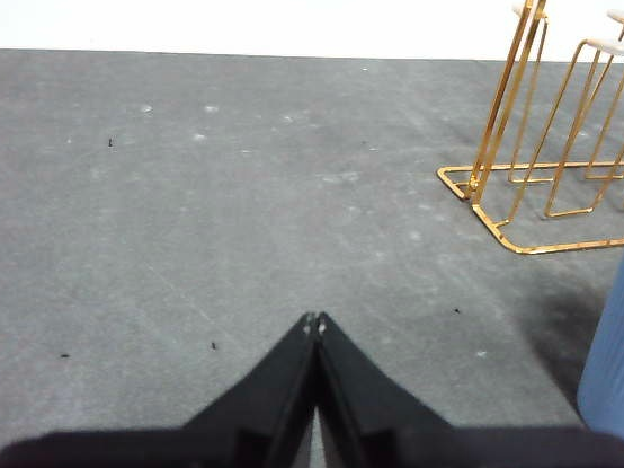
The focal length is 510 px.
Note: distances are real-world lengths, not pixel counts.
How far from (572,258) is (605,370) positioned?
0.150 metres

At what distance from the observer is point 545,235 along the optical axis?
39.2 cm

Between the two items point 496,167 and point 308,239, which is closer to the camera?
point 308,239

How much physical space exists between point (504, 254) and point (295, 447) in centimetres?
30.3

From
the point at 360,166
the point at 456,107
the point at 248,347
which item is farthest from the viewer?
the point at 456,107

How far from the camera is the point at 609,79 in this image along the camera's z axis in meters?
0.742

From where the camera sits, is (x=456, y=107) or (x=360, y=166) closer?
(x=360, y=166)

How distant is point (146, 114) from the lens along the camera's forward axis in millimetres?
509

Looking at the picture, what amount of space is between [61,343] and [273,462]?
0.750 ft

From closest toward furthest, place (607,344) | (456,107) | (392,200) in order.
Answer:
1. (607,344)
2. (392,200)
3. (456,107)

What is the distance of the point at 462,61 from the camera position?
75.9 cm

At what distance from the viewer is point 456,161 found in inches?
19.06

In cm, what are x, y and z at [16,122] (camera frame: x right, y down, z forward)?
(-26.8, -10.1, 46.6)

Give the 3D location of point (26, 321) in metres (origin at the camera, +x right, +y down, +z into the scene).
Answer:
(-0.153, 0.047, 0.276)

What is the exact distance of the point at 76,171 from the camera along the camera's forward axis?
40.6cm

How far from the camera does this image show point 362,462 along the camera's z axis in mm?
75

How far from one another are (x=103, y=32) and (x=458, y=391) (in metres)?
0.611

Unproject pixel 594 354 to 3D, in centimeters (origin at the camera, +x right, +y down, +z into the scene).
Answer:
(13.6, 5.8, 24.8)

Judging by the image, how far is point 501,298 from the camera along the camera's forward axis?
32.7cm

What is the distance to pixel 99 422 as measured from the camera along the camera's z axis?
0.233 m

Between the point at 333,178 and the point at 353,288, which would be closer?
the point at 353,288

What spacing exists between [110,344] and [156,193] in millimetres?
151

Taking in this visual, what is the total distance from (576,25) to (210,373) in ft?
2.628
